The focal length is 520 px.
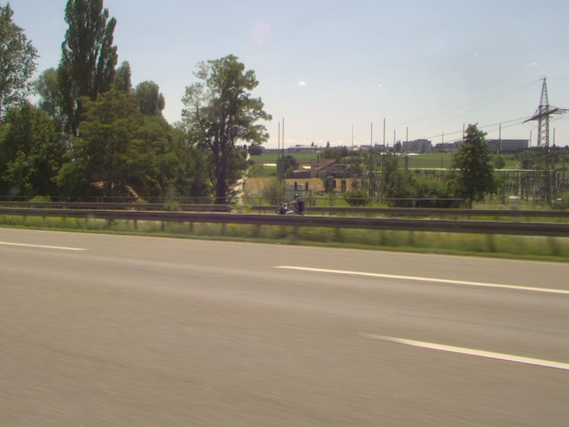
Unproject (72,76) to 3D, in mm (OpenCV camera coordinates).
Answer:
(-28525, -17756, 67719)

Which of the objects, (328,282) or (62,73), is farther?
(62,73)

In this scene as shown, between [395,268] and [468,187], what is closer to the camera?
[395,268]

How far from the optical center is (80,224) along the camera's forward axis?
1977 centimetres

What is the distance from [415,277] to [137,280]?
4.90m

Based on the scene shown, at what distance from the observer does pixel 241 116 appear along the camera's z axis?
5222 centimetres

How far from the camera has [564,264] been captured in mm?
11569

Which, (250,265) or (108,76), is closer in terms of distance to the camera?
(250,265)

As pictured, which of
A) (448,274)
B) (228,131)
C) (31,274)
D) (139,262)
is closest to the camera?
(31,274)

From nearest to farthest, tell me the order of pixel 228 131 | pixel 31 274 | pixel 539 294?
pixel 539 294 < pixel 31 274 < pixel 228 131

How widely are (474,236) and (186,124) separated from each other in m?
47.4

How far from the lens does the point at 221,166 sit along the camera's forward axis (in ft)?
182

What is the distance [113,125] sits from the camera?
143ft

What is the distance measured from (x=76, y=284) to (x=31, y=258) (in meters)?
3.87

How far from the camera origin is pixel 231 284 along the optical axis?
8.46 m

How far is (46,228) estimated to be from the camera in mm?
19982

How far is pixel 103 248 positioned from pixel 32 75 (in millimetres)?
69584

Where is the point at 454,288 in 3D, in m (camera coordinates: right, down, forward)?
(2.68, 1.14, 8.53)

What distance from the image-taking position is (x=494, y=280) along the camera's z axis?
9.52 m

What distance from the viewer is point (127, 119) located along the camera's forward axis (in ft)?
157

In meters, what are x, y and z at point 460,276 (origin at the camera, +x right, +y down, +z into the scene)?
(3.19, 1.09, 9.80)

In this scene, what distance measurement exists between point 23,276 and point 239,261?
14.5 feet

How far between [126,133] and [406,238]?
136 ft
